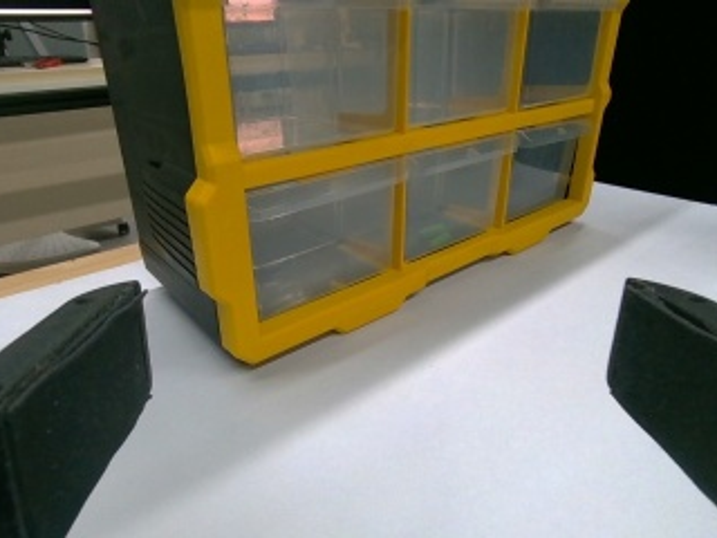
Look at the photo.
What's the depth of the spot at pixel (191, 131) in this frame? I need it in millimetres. 222 mm
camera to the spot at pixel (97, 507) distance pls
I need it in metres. 0.198 m
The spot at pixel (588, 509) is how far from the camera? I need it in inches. 8.0 in
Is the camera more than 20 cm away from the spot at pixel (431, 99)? Yes
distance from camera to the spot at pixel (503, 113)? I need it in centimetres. 37.0 cm
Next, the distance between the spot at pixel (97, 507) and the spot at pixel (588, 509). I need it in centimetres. 20.5 cm
